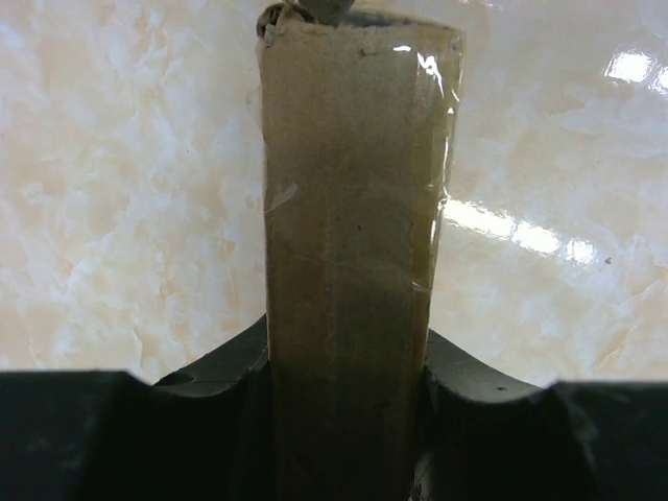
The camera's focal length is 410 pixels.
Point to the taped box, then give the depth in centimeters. (349,241), 7.6 cm
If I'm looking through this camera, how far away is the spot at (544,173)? 19.0 cm
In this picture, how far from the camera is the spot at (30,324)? 25.2 cm
